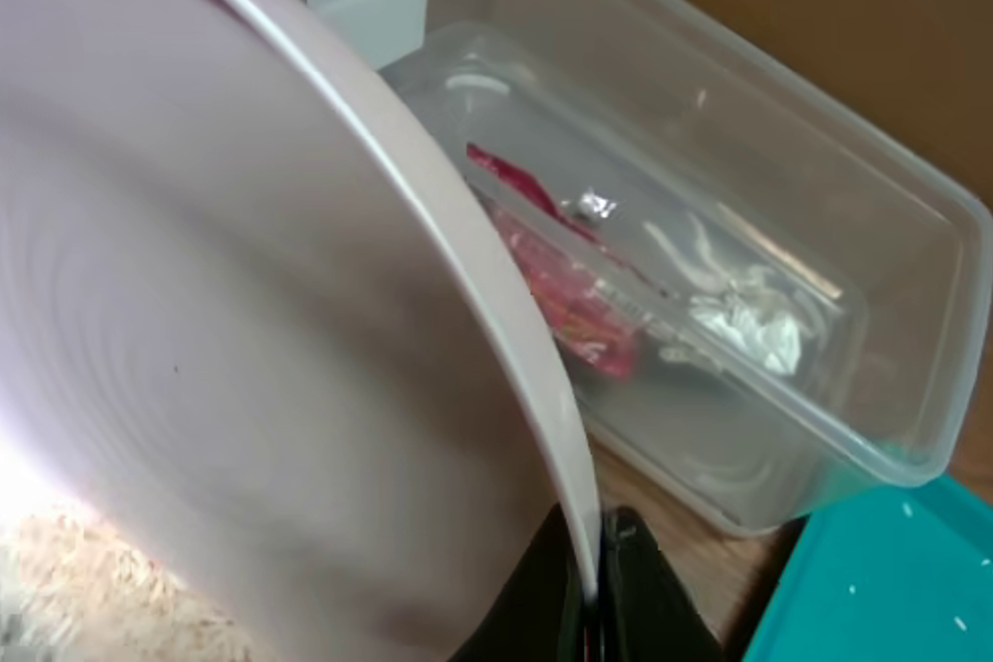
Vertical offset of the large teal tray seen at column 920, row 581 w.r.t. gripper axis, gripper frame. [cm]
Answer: Down: 18.3 cm.
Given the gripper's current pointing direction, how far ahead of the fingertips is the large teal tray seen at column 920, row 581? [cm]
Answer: 14.8 cm.
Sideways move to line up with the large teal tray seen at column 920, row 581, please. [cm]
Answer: Right: 15.6 cm.
